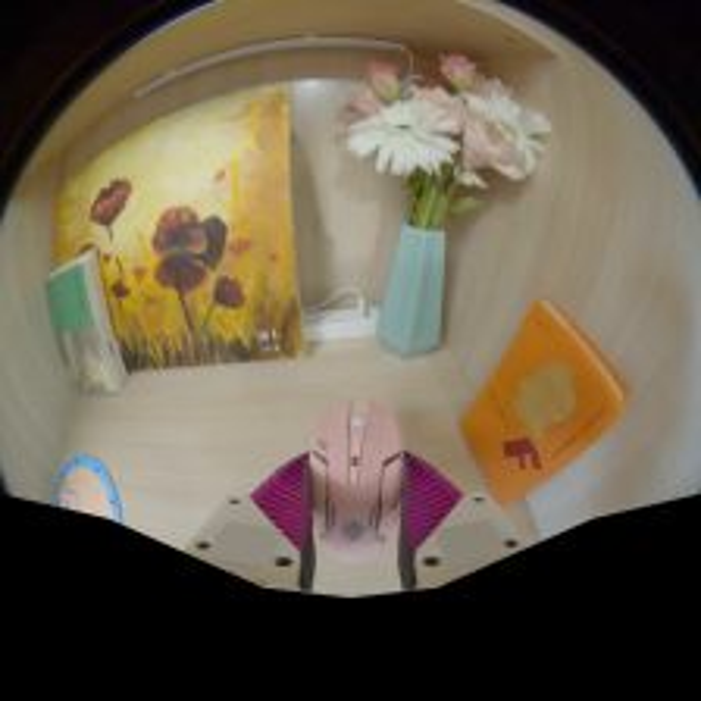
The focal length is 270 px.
Prompt: Moving sideways at a steady speed, the poppy painting would exit the picture quickest by heading which way, left or right?
A: left B: right
Response: A: left

Prompt: Is it correct to say that the poppy painting sits nearer to the camera than the pale pink computer mouse?
A: no B: yes
Response: A: no

Prompt: If the blue vase were pushed straight away from the poppy painting, which way would it move from the camera's view, right or left?
A: left B: right
Response: B: right

Prompt: If the picture loses rows of pixels from its top, does the blue vase outlast the pale pink computer mouse?
A: no B: yes
Response: A: no

Prompt: If a point cloud filter discards everything beyond a cutoff distance, which of the blue vase or the pale pink computer mouse could survive while the other is cut?
A: the pale pink computer mouse B: the blue vase
Response: A: the pale pink computer mouse

